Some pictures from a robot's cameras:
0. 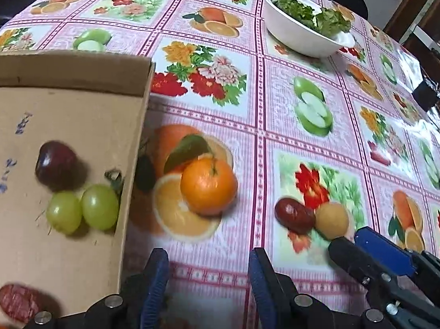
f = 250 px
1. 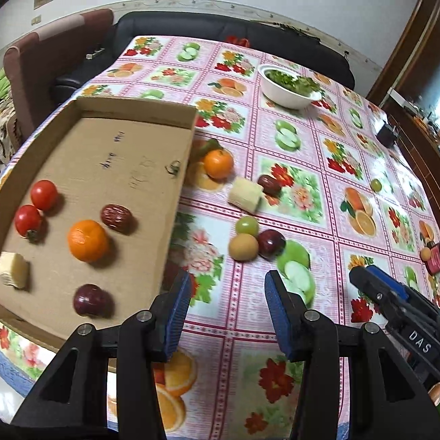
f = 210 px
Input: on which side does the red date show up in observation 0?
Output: right
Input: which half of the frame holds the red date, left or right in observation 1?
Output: left
